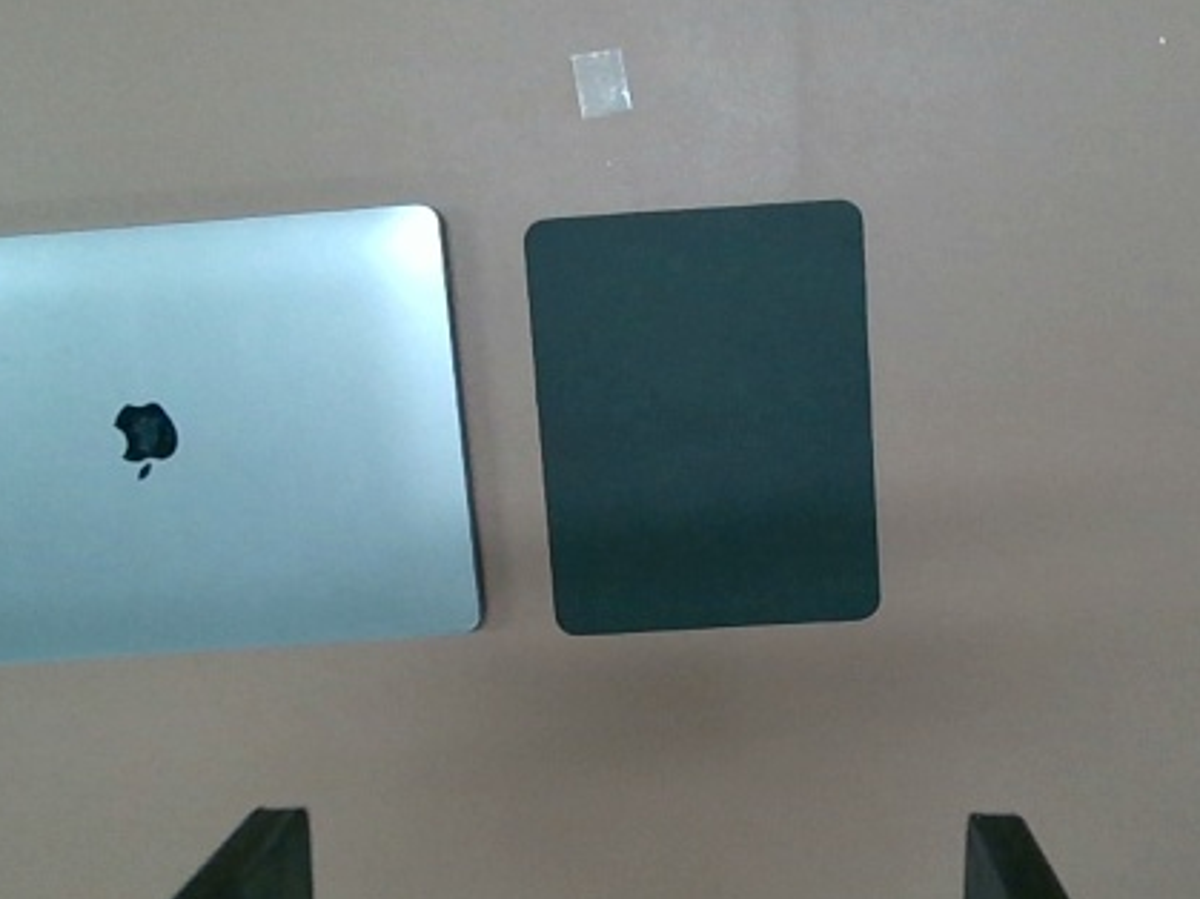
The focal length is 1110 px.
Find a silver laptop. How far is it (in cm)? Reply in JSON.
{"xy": [158, 436], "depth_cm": 54.4}
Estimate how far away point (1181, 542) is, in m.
0.551
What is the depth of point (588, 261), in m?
0.535
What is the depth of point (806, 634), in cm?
56.0
